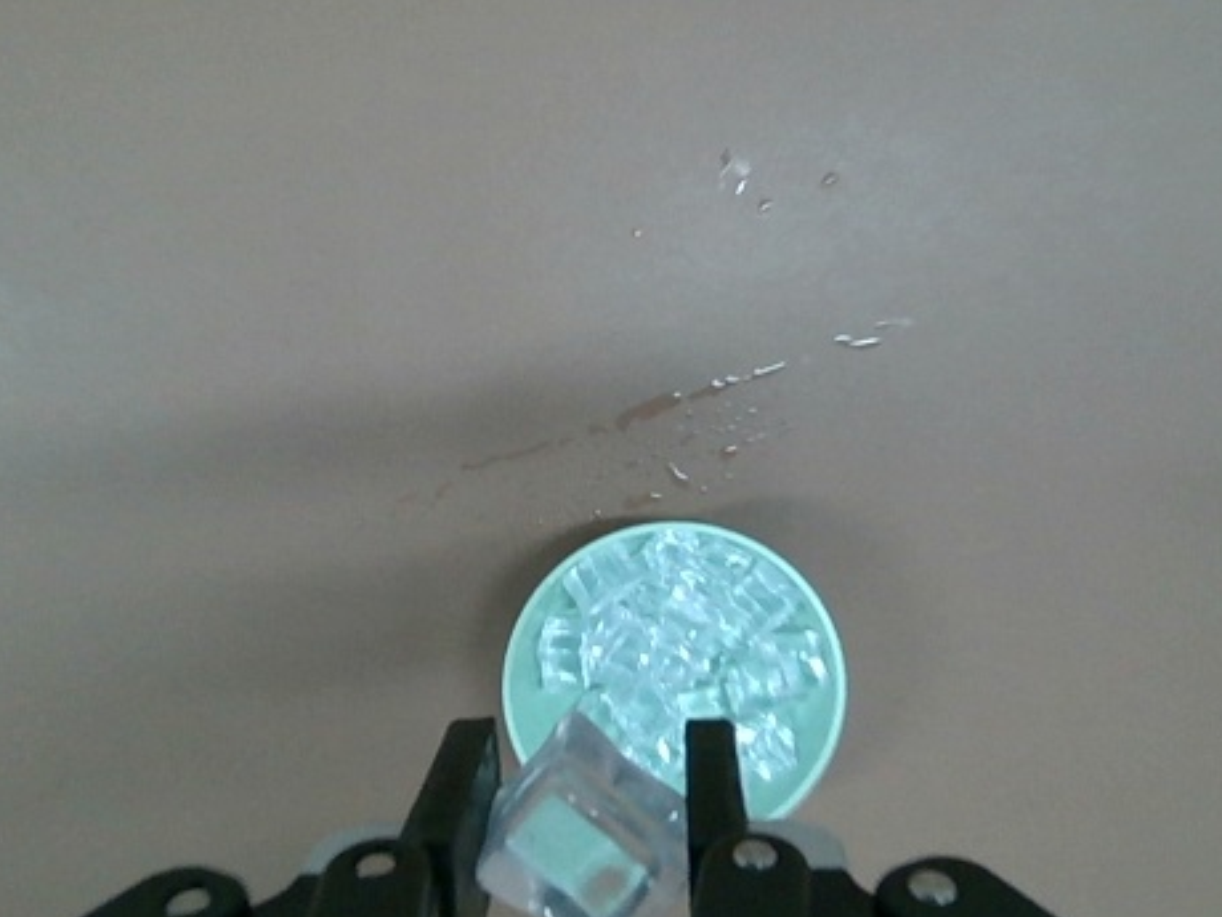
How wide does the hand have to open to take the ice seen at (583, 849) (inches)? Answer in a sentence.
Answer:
The real-world width of the ice seen at (583, 849) is close to 1.1 inches.
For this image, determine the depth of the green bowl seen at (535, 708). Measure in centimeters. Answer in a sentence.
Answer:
The green bowl seen at (535, 708) sits 40.9 centimeters from the camera.
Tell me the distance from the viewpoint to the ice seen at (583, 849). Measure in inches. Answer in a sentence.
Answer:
The distance from the camera to the ice seen at (583, 849) is 5.8 inches.
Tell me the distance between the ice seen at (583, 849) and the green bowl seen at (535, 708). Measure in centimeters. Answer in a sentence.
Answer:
The straight-line distance between the ice seen at (583, 849) and the green bowl seen at (535, 708) is 27.2 centimeters.
